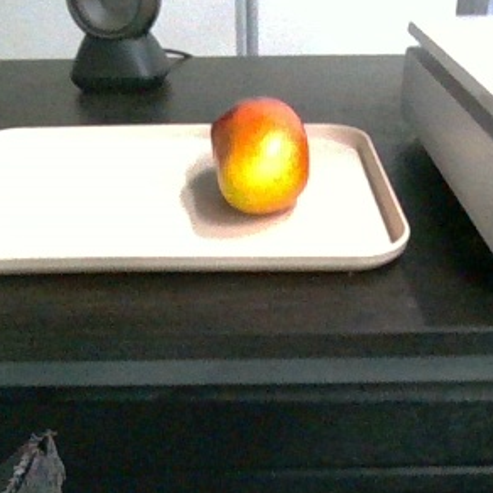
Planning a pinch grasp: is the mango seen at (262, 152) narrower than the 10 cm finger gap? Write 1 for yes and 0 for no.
1

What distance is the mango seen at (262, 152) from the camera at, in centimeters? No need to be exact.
It's 39 cm away.

